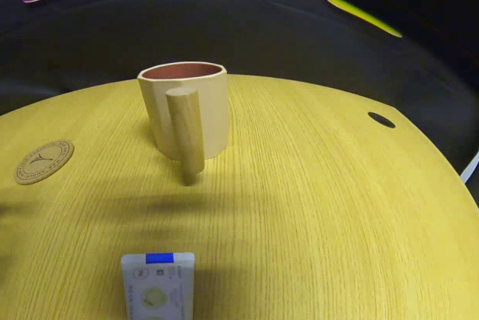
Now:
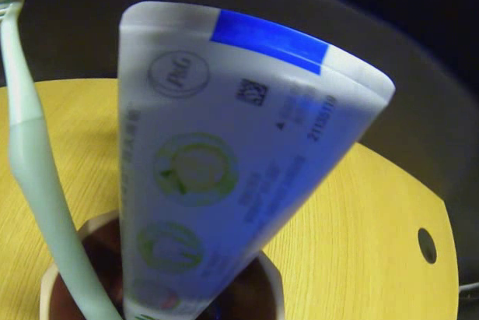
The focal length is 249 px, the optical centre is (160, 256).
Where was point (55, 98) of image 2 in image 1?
[102, 91]
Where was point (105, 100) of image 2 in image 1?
[136, 86]
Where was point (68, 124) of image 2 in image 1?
[118, 97]
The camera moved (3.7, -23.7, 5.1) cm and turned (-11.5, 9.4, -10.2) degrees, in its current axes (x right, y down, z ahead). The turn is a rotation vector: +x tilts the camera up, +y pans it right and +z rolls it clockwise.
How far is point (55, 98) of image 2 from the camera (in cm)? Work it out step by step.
In image 1: (102, 91)
Lens distortion: too large to triangulate
Depth by eye ≈ 23.6 cm
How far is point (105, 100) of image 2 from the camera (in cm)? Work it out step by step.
In image 1: (136, 86)
Lens distortion: too large to triangulate
Depth by eye ≈ 23.3 cm
